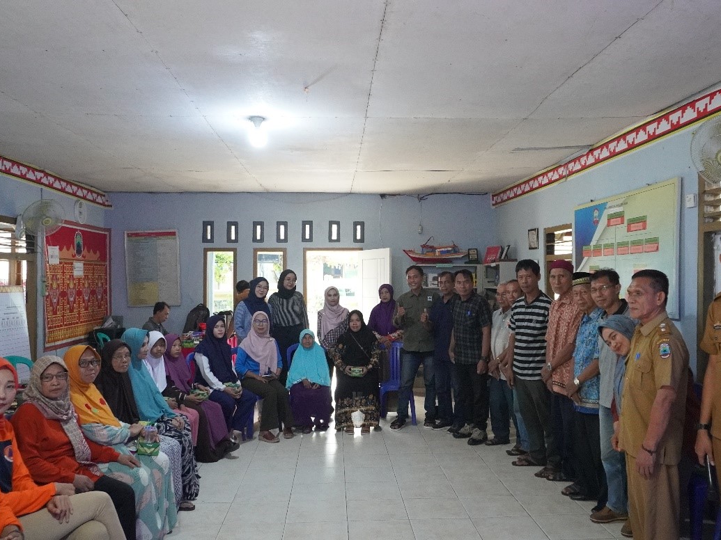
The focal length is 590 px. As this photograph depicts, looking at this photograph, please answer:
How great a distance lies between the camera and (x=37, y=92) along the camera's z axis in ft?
12.6

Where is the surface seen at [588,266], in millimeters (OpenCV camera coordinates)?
(2103, -29, 5392)

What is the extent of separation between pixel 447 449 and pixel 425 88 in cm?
296

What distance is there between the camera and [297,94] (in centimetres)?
386

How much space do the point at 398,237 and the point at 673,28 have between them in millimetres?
5868

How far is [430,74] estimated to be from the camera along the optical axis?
11.3 feet

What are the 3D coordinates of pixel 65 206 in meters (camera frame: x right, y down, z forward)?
(-3.51, -0.76, 7.10)

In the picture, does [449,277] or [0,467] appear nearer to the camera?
[0,467]

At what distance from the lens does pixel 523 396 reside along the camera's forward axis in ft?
14.6

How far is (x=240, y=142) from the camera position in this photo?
207 inches

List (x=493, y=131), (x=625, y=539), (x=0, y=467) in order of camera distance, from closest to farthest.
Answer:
(x=0, y=467) → (x=625, y=539) → (x=493, y=131)

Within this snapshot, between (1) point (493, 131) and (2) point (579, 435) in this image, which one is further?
(1) point (493, 131)

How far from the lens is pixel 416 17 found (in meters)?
2.71

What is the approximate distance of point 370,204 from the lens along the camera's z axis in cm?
856

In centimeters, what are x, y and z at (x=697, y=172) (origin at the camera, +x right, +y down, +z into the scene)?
(224, -64, 386)

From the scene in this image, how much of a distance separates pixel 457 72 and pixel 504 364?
2.43 meters

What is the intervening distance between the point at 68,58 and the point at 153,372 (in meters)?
2.29

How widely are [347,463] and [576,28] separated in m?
3.43

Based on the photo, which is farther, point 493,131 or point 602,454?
point 493,131

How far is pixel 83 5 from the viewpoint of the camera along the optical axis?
2604 millimetres

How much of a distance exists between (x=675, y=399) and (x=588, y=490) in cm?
138

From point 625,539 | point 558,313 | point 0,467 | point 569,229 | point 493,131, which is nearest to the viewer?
point 0,467

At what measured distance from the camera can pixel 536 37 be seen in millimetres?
2940
